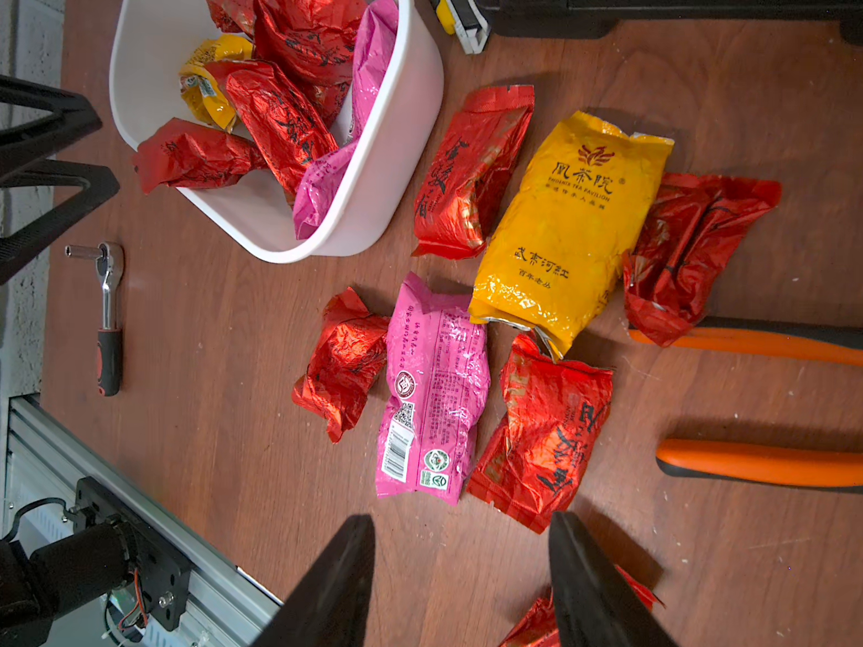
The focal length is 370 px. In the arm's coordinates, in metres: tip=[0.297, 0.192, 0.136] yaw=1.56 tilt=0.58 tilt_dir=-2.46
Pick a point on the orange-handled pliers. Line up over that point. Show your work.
Orange-handled pliers: at (801, 345)
Going straight down, the gripper lands at: (541, 432)
Offset right in the image ≈ 0.103 m
Offset up in the image ≈ 0.043 m
Image right, in the arm's axes = (cos(yaw), sin(yaw)) = (cos(1.56), sin(1.56)) = (0.011, 1.000)
Image up, in the arm's axes = (-sin(yaw), cos(yaw)) = (-1.000, 0.011)
Move = offset right × image right + offset up × image up = 0.103 × (0.011, 1.000) + 0.043 × (-1.000, 0.011) = (-0.042, 0.103) m
Goal = tip + move = (0.297, 0.192) + (-0.042, 0.103) = (0.255, 0.295) m
Distance to move = √((-0.042)² + 0.103²) = 0.111 m
Already lined up (within 0.02 m)? 0.111 ≥ 0.02, so no
